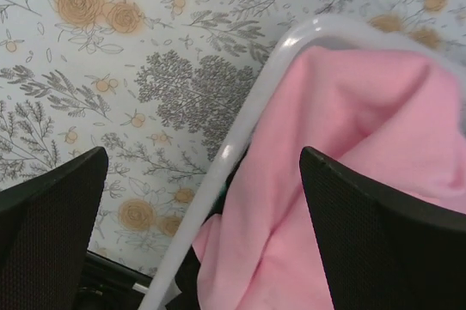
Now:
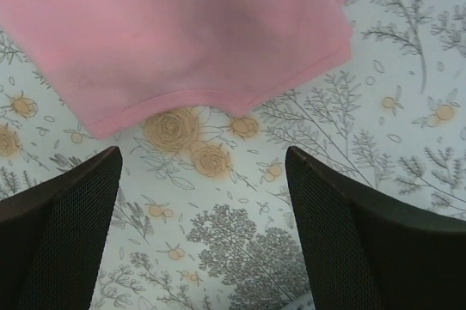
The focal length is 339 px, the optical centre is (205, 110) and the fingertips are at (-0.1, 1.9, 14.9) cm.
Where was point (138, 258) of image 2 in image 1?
[109, 139]
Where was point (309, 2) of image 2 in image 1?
out of view
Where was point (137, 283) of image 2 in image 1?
[120, 166]
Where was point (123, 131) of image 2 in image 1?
[44, 22]
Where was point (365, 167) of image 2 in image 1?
out of view
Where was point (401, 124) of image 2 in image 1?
out of view
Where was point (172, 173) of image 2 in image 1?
[99, 43]
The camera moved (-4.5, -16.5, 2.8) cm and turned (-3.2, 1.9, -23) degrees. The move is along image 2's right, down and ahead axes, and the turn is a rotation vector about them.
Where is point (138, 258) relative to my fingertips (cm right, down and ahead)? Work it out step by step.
Match in image 1: (109, 139)
Lens distortion: small
Without the rotation = (109, 139) rotated by (3.2, -1.9, 23) degrees = (97, 78)
Shift in y = 78 - 258 = -180 px
Pixels from centre = 78 - 110 = -32 px
Depth = (focal length * move down - pixels from centre * move ahead) / shift = (339 * (-16.5) - (-32) * 2.8) / (-180) = (-5593.5 - (-89.6)) / (-180) = -5503.9 / (-180) = 30.6 cm
Right of the camera ≈ -6.1 cm
Down from the camera ≈ 13.5 cm
Offset = (right, down, depth) - fingertips = (-6.1, 13.5, 30.6) - (-0.1, 1.9, 14.9) = (-6.0, 11.6, 15.7) cm
If I closed now, would that point be between the fingertips? no
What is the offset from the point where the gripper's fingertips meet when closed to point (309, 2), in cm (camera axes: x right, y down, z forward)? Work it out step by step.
Match in image 1: out of view, so can't triangulate
Estimated depth ≈ 22.7 cm
Right of the camera = (x - centre x) * depth / focal length = (309 - 205) * 22.7 / 339 = 7.0 cm
Down from the camera = (y - centre y) * depth / focal length = (2 - 110) * 22.7 / 339 = -7.2 cm
Offset = (right, down, depth) - fingertips = (7.0, -7.2, 22.7) - (-0.1, 1.9, 14.9) = (7.1, -9.1, 7.8) cm
If I closed now, would that point be between the fingertips? no
